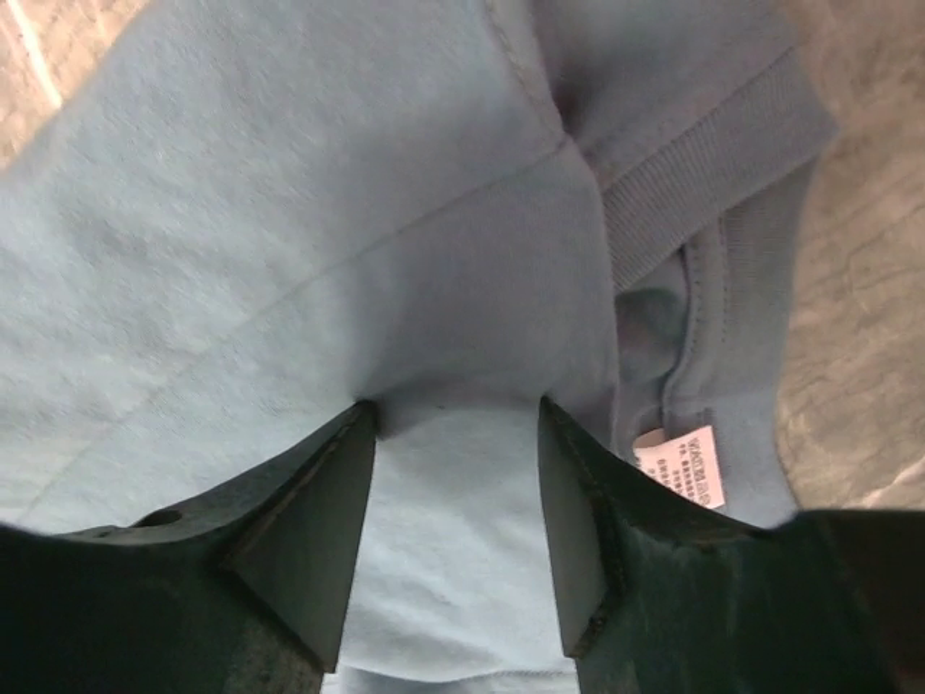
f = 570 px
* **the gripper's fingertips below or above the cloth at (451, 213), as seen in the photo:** below
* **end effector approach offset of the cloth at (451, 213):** 0.016 m
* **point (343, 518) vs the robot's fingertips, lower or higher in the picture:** lower
